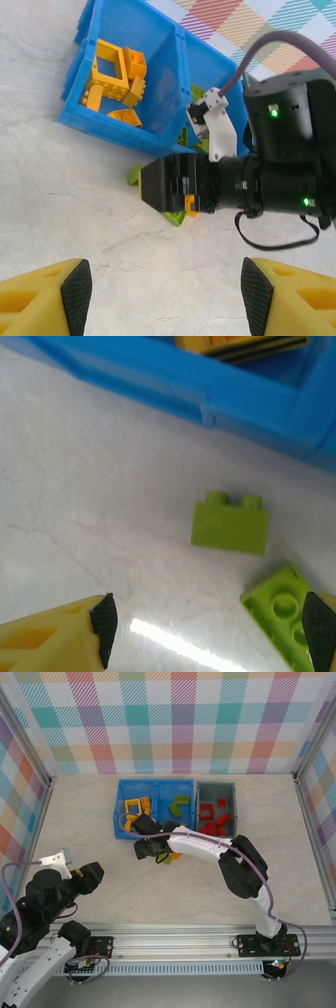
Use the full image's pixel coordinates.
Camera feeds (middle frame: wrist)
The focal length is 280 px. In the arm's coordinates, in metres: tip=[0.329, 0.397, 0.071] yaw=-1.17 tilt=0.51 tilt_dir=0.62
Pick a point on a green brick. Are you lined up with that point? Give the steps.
Green brick: at (230, 524)
Spot straight below the gripper: (220, 574)
Offset right in the image ≈ 0.007 m
Offset up in the image ≈ 0.027 m
Image right, in the arm's axes = (cos(yaw), sin(yaw)) = (cos(-1.17), sin(-1.17)) = (0.390, -0.921)
Image up, in the arm's axes = (-sin(yaw), cos(yaw)) = (0.921, 0.390)
Move = offset right * image right + offset up * image up = 0.007 * (0.390, -0.921) + 0.027 * (0.921, 0.390) = (0.028, 0.004) m
New position = tip + move = (0.329, 0.397) + (0.028, 0.004) = (0.357, 0.401) m
Distance to move = sqrt(0.028^2 + 0.004^2) = 0.028 m
Lined up (within 0.02 m)? 0.028 >= 0.02, so no
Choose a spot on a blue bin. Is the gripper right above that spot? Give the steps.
Blue bin: at (264, 399)
Spot straight below the gripper: (220, 574)
Offset right in the image ≈ 0.019 m
Offset up in the image ≈ 0.067 m
Image right, in the arm's axes = (cos(yaw), sin(yaw)) = (cos(-1.17), sin(-1.17)) = (0.390, -0.921)
Image up, in the arm's axes = (-sin(yaw), cos(yaw)) = (0.921, 0.390)
Move = offset right * image right + offset up * image up = 0.019 * (0.390, -0.921) + 0.067 * (0.921, 0.390) = (0.069, 0.009) m
New position = tip + move = (0.329, 0.397) + (0.069, 0.009) = (0.398, 0.406) m
Distance to move = sqrt(0.069^2 + 0.009^2) = 0.070 m
Lined up (within 0.02 m)? 0.070 >= 0.02, so no
